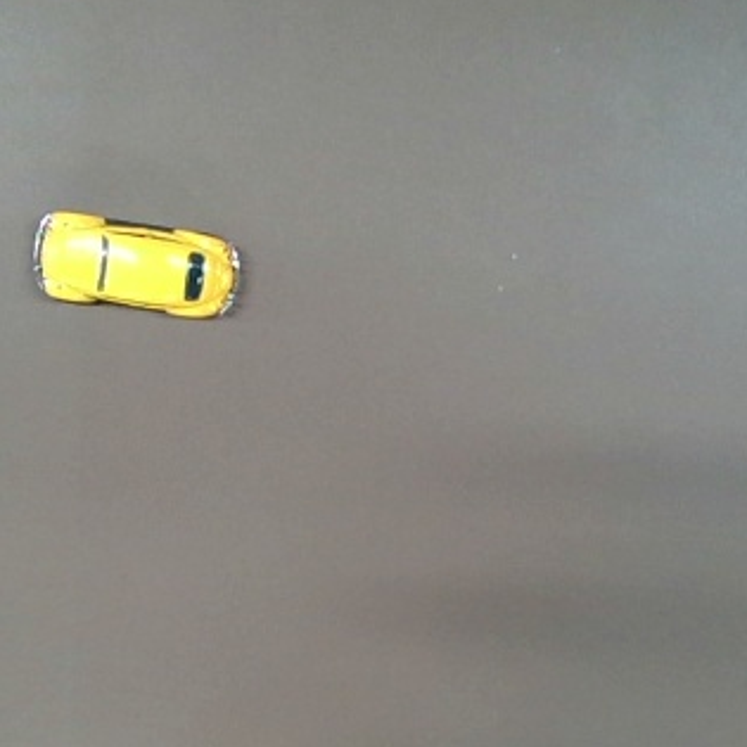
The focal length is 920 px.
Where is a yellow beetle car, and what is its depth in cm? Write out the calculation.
Pixel: (179, 273)
Edges: (35, 251), (237, 280)
Size in pixels = √((237 - 35)² + (280 - 251)²) = 204 px
Real size ≈ 11.2 cm
Depth = focal length · real size / size in pixels = 920 · 11.2 / 204 = 50.5 cm
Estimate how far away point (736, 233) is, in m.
0.517
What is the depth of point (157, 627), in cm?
58.4
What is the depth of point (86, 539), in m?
0.568
